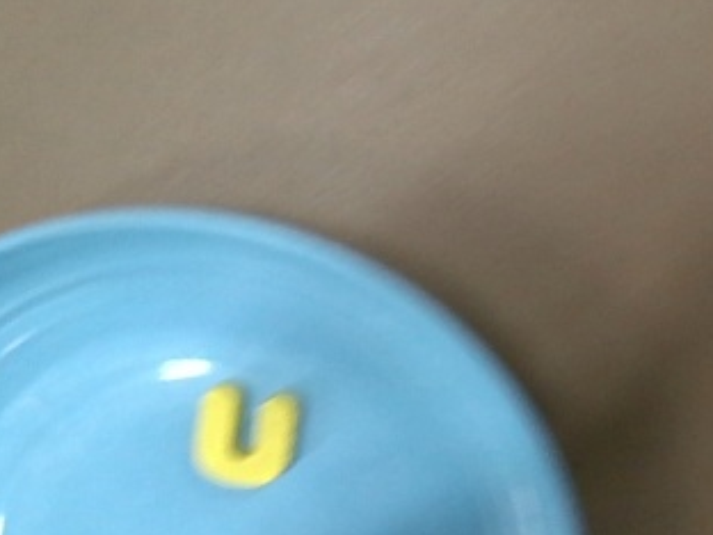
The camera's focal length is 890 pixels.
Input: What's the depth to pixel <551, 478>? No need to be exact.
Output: 0.20 m.
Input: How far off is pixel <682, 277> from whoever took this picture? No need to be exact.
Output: 0.22 m.
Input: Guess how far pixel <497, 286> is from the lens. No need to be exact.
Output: 0.22 m.
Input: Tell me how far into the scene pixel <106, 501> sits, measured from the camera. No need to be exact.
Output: 0.23 m.
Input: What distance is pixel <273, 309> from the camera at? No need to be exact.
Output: 0.22 m.
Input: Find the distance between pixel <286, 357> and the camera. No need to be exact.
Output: 0.22 m.
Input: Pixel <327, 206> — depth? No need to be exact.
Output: 0.23 m.
